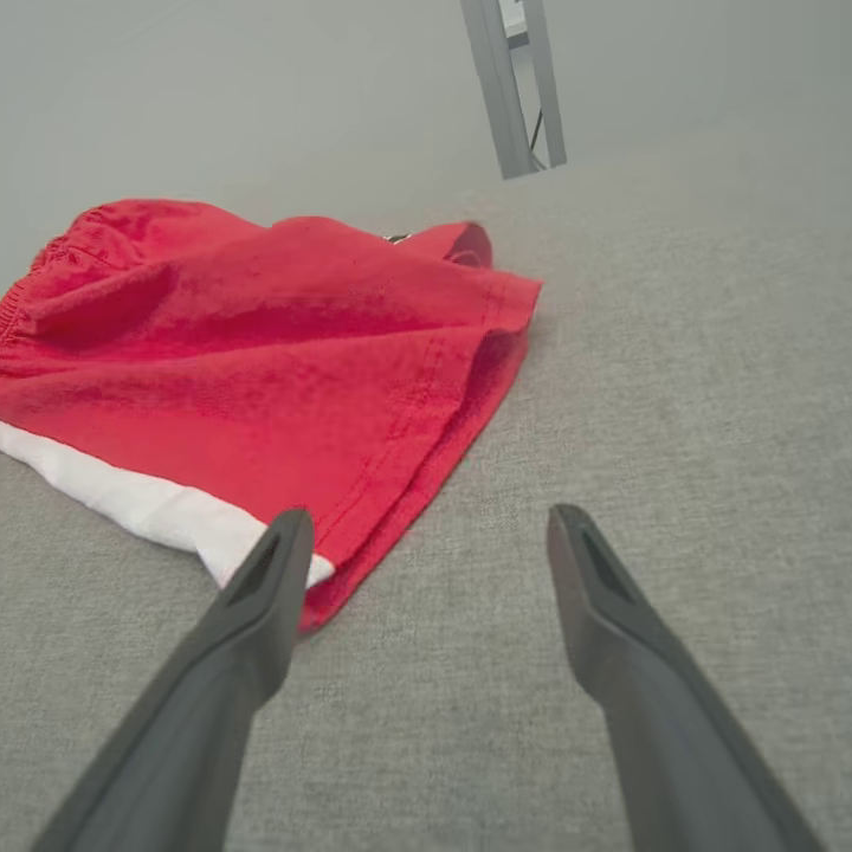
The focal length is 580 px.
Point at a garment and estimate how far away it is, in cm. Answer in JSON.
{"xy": [241, 370], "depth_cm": 22.0}
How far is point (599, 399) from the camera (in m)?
0.178
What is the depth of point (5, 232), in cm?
70.9
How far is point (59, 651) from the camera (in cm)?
18.0
